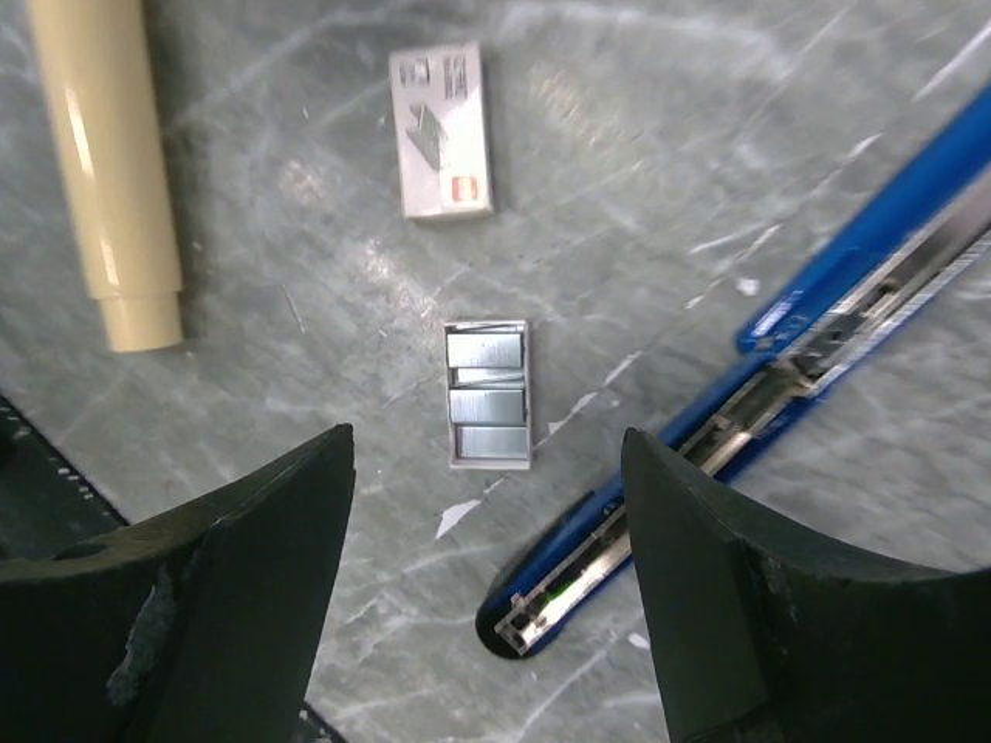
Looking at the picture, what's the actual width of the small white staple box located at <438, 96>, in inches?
1.2 in

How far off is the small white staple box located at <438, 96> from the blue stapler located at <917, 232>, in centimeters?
15.3 cm

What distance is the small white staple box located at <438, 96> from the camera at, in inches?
7.9 in

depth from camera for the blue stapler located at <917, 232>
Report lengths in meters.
0.176 m

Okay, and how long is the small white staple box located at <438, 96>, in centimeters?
5.5 cm

